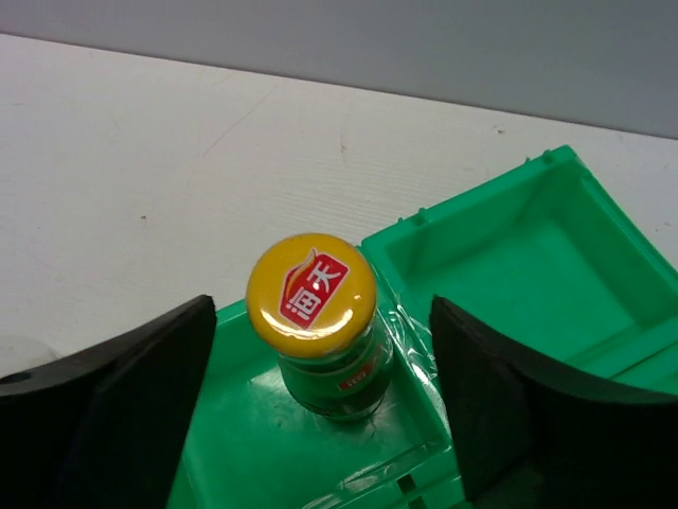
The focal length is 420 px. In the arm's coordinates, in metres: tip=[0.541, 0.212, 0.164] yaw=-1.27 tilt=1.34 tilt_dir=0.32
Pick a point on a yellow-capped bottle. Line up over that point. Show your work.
Yellow-capped bottle: pixel (313, 292)
Spot straight below the gripper: (321, 306)
Gap right in the picture ≈ 0.003 m
Gap up in the picture ≈ -0.013 m (measured parallel to the ground, though from here the point appears above the landing spot)
Picture right, in the arm's axes = (cos(yaw), sin(yaw)) = (cos(-1.27), sin(-1.27)) = (0.296, -0.955)
Picture up, in the arm's axes = (-sin(yaw), cos(yaw)) = (0.955, 0.296)
Move = gap right * picture right + gap up * picture up = 0.003 * (0.296, -0.955) + (-0.013) * (0.955, 0.296) = (-0.012, -0.007) m
Goal = tip + move = (0.541, 0.212) + (-0.012, -0.007) = (0.529, 0.205) m
Length of the move = sqrt((-0.012)^2 + (-0.007)^2) = 0.014 m
Lined up before the move (within 0.02 m)? 0.014 < 0.02, so yes
